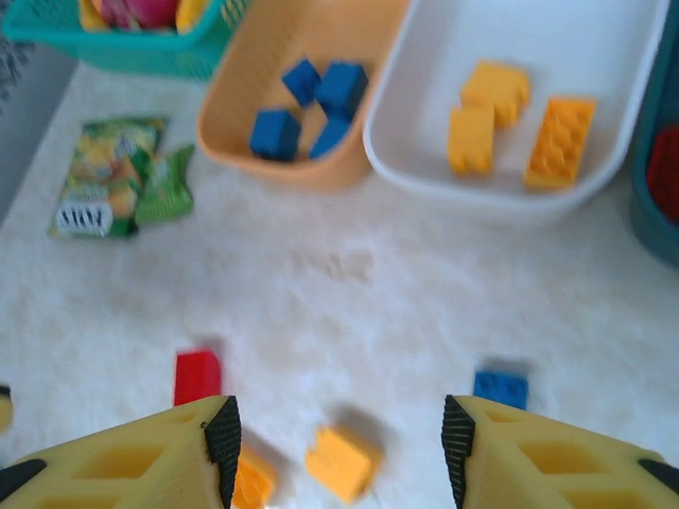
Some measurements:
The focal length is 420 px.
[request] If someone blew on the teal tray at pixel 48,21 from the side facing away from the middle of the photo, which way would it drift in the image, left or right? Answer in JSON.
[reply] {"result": "right"}
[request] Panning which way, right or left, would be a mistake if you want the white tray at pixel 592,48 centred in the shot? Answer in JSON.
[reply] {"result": "left"}
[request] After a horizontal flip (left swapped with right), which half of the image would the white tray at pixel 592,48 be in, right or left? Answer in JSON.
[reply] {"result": "left"}
